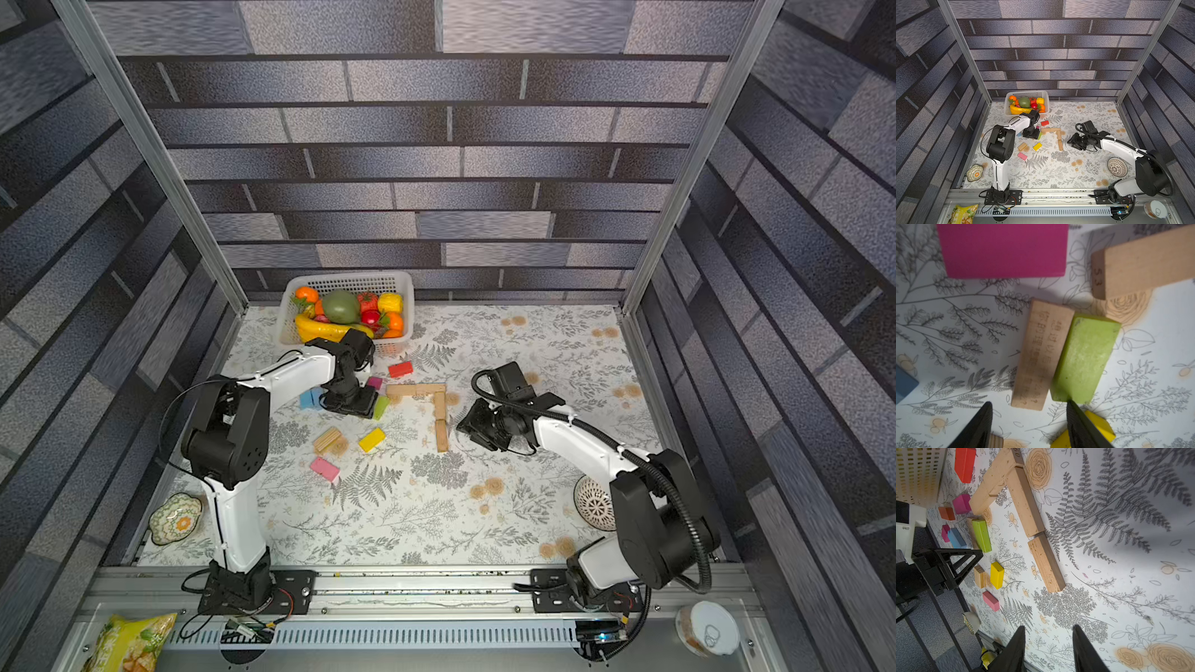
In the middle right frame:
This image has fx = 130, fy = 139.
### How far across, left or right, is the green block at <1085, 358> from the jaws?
3.7cm to the right

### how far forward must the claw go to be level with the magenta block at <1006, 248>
0.8cm

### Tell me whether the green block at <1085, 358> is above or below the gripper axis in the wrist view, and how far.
3.9cm up

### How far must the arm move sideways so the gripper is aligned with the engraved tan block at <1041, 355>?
0.8cm to the right

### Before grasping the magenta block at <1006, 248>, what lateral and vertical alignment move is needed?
1.0cm to the left, 9.5cm up

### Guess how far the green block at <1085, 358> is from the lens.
8.1cm

